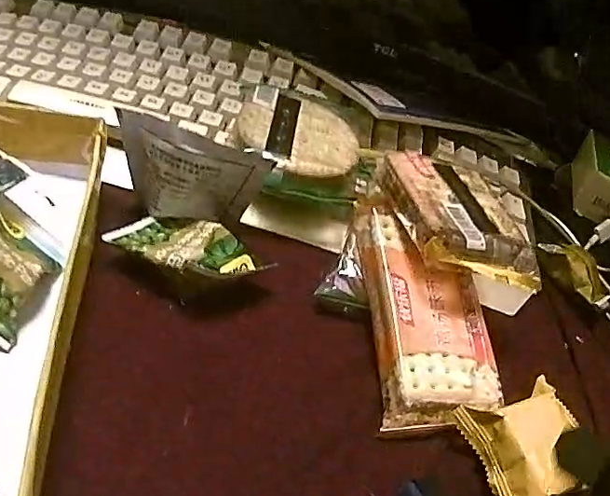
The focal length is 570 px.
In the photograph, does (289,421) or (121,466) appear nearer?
(121,466)

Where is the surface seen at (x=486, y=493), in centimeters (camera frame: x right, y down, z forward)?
(8.4, 10.4, 22.8)

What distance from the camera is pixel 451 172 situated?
0.306 metres

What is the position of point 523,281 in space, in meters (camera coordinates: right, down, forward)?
(0.110, 0.013, 0.272)

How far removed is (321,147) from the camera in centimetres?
32.4

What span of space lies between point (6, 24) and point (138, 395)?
297 mm

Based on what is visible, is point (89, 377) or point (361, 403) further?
point (361, 403)

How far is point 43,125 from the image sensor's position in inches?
11.00

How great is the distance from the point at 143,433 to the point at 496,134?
0.347 metres

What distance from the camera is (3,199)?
23.7 cm

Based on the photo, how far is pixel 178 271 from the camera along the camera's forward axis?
244 mm

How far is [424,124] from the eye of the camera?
0.407 meters

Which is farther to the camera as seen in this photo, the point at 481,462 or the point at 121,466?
the point at 481,462

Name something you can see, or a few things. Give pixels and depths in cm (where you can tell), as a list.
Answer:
- green packet (194, 251): 25.1 cm
- orange cracker pack (427, 325): 25.7 cm
- yellow wrapped snack (520, 456): 21.8 cm
- maroon tablecloth (231, 465): 20.2 cm
- white keyboard (91, 64): 34.2 cm
- gold-rimmed cardboard box (54, 316)

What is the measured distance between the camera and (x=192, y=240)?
257 millimetres

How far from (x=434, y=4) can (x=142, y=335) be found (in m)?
0.305

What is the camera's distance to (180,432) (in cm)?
20.6

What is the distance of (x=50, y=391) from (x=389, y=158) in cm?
20.2
